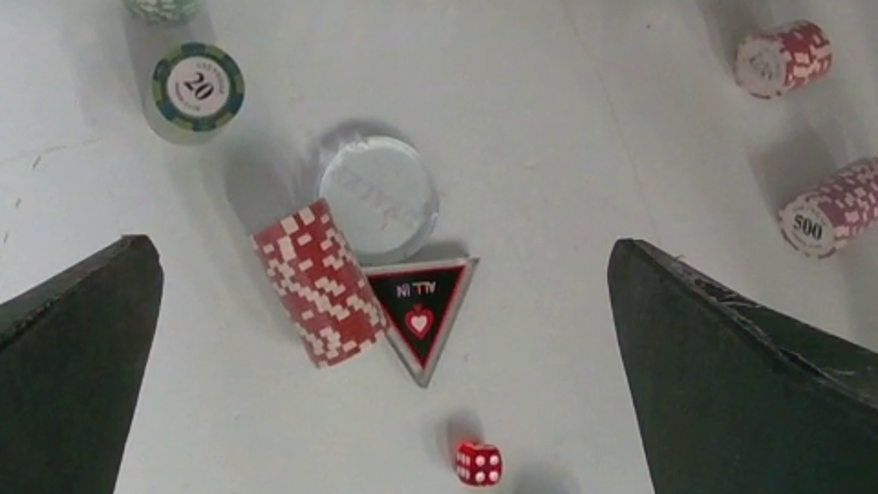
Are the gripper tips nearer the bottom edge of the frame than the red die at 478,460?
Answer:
No.
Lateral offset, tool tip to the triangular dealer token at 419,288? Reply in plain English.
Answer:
1.8 centimetres to the right, more or less.
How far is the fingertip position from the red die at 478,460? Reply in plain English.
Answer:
approx 27.0 centimetres
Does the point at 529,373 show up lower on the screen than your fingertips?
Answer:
Yes.
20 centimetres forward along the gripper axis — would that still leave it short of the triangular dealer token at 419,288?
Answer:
No.
